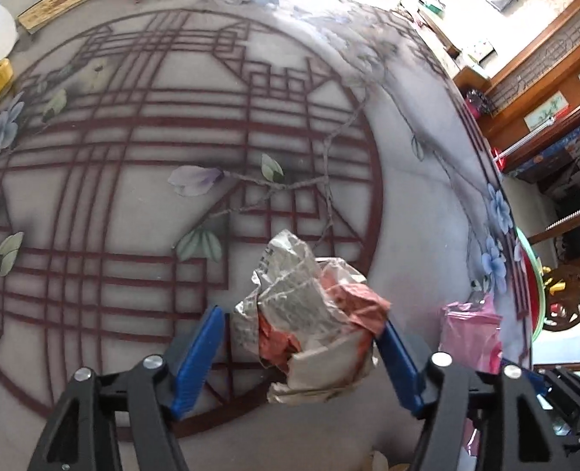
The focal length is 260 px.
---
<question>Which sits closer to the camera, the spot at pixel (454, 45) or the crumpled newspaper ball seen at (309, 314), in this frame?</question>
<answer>The crumpled newspaper ball seen at (309, 314)</answer>
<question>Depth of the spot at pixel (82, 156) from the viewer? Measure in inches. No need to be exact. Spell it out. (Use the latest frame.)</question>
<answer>Six inches</answer>
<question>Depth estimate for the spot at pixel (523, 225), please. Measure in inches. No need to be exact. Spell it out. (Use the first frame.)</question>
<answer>Sixty-four inches</answer>
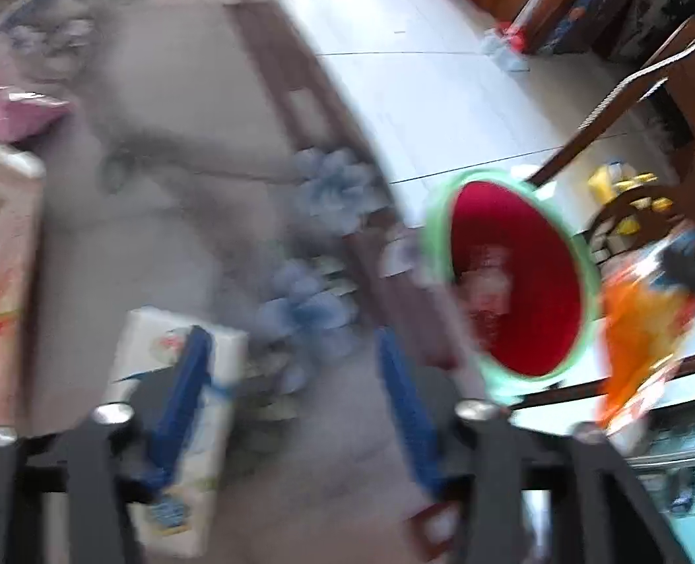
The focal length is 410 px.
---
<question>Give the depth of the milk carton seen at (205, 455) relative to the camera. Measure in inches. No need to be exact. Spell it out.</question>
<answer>Six inches</answer>
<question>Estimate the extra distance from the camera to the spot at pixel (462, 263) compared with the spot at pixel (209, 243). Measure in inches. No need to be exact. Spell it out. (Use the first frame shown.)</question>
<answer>Two inches</answer>
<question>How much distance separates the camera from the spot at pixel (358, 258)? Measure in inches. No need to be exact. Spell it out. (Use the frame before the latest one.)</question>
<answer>Seven inches</answer>
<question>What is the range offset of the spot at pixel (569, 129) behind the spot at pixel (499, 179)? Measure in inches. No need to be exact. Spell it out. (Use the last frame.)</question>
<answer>Fifty-two inches</answer>
